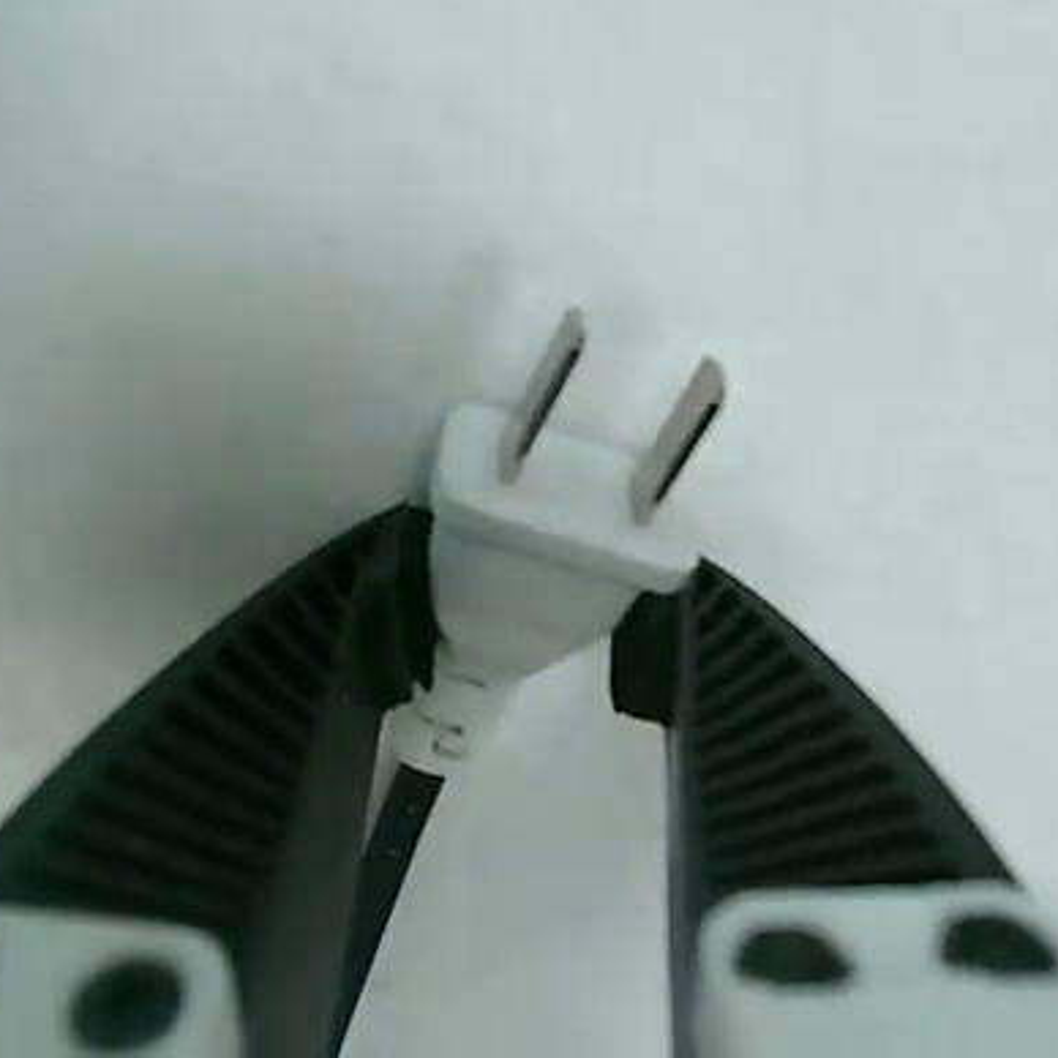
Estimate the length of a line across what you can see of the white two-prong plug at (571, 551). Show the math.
Physical size ≈ 2.5 cm
Opposite edges: (431, 531), (693, 570)
Size in the image = √((693 - 431)² + (570 - 531)²) = 265 px
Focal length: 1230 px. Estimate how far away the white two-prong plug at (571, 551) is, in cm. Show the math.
Depth = focal length · physical size / size in the image = 1230 · 2.5 / 265 = 11.6 cm
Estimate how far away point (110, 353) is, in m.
0.129
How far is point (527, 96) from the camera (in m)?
0.116
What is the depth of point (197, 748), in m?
0.094
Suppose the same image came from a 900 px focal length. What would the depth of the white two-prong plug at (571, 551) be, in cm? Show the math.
Depth = focal length · physical size / size in the image = 900 · 2.5 / 265 = 8.5 cm
